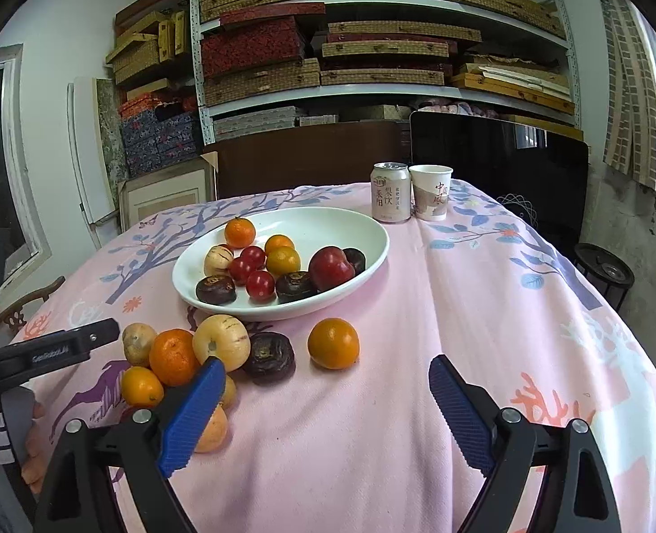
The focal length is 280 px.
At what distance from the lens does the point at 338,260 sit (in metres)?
0.237

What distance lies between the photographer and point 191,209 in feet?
2.042

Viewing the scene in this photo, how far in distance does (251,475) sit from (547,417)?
19.9 centimetres

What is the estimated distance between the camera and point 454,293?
0.254 m

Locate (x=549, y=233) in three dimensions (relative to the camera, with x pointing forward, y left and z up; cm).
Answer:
(102.4, -108.4, 18.0)

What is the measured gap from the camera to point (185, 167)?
1.141 m

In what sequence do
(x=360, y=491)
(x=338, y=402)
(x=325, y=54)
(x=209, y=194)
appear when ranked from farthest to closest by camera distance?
(x=209, y=194) → (x=325, y=54) → (x=338, y=402) → (x=360, y=491)

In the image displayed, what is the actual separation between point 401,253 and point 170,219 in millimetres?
520

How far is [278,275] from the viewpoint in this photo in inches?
11.00

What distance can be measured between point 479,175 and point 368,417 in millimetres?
1147

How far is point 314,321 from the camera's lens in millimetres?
248

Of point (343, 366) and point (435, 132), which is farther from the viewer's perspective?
point (435, 132)

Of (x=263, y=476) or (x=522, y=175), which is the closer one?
(x=263, y=476)

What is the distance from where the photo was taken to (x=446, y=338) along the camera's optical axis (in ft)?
0.681

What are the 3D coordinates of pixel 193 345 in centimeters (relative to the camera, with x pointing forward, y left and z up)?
(17.3, 9.5, -5.5)

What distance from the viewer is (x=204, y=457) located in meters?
0.136

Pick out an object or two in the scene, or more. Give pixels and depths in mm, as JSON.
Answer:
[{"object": "paper cup", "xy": [432, 192], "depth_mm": 402}, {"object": "pale striped fruit", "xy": [218, 259], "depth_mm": 291}, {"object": "tangerine", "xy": [240, 231], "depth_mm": 367}, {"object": "drink can", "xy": [389, 192], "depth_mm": 407}, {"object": "single orange fruit", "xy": [334, 343], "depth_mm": 187}, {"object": "dark fruit", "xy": [269, 352], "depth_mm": 193}]

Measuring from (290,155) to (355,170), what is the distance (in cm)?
29.0
